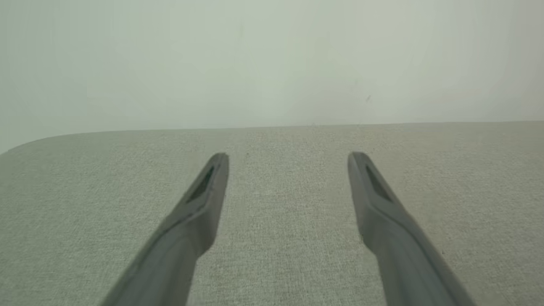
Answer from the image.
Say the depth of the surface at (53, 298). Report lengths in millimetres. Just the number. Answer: 215
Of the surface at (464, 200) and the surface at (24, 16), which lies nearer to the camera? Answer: surface at (464, 200)
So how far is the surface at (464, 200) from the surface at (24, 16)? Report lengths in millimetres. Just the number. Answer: 698
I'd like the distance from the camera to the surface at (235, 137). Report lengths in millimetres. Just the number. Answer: 414
